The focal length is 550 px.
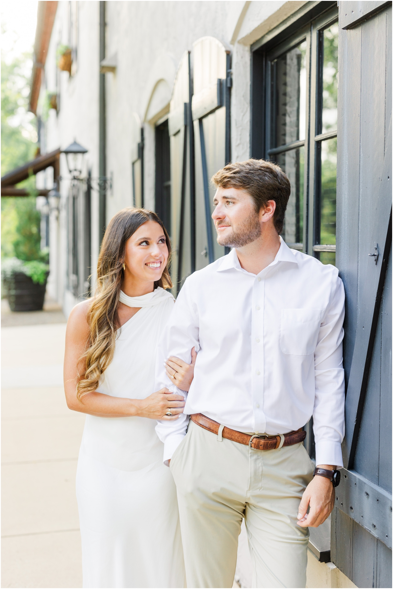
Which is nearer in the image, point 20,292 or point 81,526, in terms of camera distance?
point 81,526

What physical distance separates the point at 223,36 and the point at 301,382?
2.50 metres

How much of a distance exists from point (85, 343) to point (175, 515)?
790mm

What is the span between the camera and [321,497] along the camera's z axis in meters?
1.79

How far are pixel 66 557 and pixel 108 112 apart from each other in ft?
21.2

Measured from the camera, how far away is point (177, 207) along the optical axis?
14.7ft

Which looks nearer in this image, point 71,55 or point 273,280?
point 273,280

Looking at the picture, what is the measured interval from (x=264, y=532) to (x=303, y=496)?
189 mm

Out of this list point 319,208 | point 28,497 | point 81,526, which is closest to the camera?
point 81,526

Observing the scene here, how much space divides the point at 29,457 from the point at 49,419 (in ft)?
3.12

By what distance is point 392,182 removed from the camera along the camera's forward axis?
1.64 m

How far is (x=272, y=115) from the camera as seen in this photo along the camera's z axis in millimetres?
3170

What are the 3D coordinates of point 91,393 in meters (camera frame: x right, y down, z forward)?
(-0.42, 0.40, 2.24)

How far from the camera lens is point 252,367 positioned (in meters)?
1.84

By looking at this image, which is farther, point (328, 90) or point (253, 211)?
point (328, 90)

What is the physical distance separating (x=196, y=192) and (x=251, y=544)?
2670 millimetres

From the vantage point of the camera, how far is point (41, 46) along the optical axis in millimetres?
19906

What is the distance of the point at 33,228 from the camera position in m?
18.2

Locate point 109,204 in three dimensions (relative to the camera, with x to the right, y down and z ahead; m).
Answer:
(-1.27, -1.31, 8.08)

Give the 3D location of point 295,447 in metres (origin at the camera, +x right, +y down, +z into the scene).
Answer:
(0.34, 0.52, 1.89)

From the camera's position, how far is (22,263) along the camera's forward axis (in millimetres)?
15805

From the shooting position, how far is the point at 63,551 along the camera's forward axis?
3170 millimetres

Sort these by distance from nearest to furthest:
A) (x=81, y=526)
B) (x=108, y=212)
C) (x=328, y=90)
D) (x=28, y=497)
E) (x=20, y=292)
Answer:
1. (x=81, y=526)
2. (x=28, y=497)
3. (x=328, y=90)
4. (x=108, y=212)
5. (x=20, y=292)
